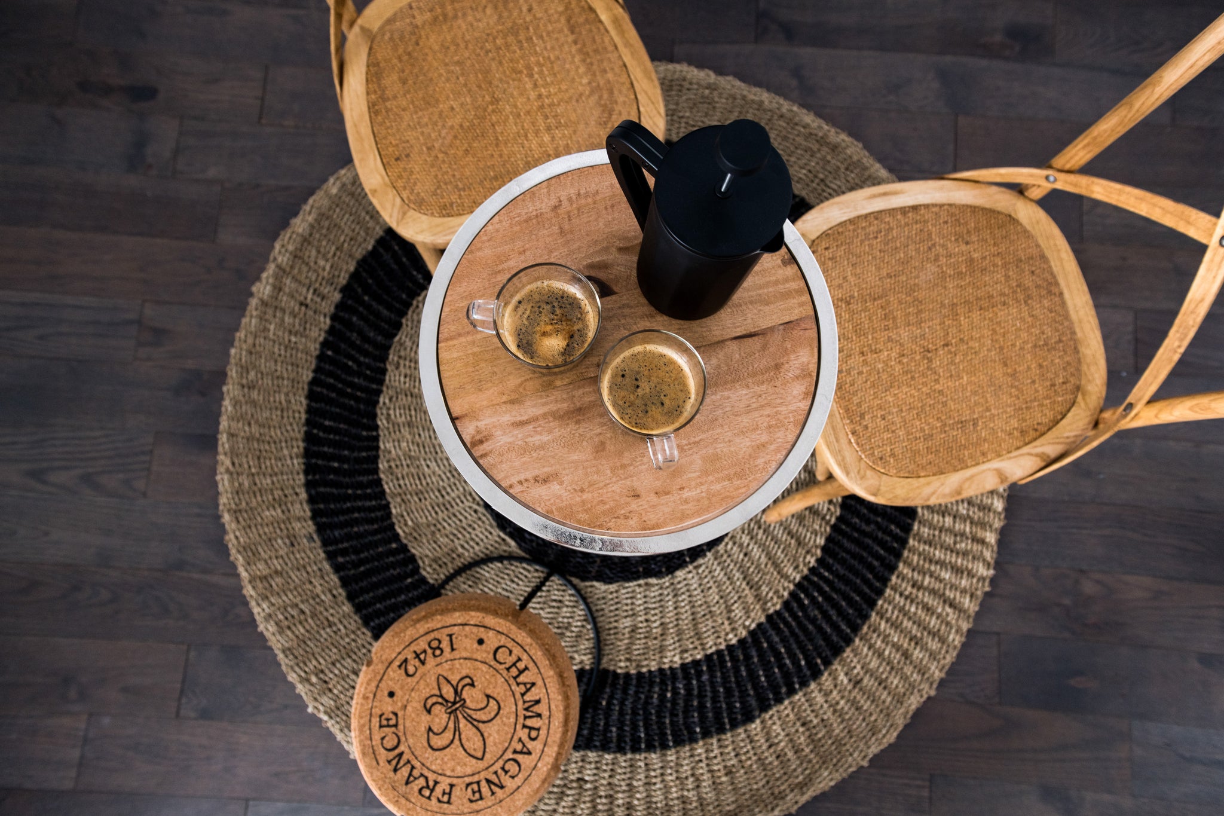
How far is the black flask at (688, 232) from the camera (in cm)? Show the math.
Endpoints: (702, 127), (700, 318)
Physical size ≈ 18.6 cm
Size in the image = √((702 - 700)² + (318 - 127)²) = 191 px
Focal length ≈ 700 px
Distance = focal length × physical size / size in the image = 700 × 18.6 / 191 = 68.2 cm
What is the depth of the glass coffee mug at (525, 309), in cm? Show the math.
Endpoints: (466, 314), (600, 314)
Physical size ≈ 18.6 cm
Size in the image = 600 - 466 = 134 px
Distance = focal length × physical size / size in the image = 700 × 18.6 / 134 = 97.2 cm
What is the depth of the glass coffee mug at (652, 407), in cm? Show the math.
Endpoints: (657, 330), (657, 469)
Physical size ≈ 19.0 cm
Size in the image = 469 - 330 = 139 px
Distance = focal length × physical size / size in the image = 700 × 19.0 / 139 = 95.7 cm
